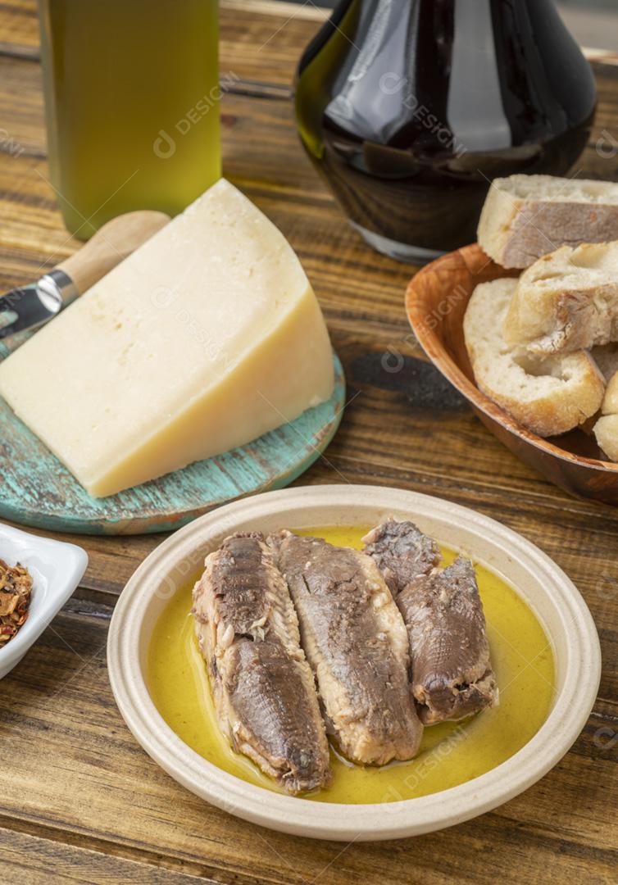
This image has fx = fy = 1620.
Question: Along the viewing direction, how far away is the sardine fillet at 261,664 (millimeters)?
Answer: 464 mm

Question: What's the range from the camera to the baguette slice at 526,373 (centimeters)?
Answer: 58.8 cm

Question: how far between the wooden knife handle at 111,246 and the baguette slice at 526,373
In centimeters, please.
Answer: 18.3 cm

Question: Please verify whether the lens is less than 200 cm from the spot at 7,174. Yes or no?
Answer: yes

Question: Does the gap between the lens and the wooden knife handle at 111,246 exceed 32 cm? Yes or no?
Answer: yes

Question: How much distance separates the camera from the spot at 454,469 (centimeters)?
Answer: 60.5 cm

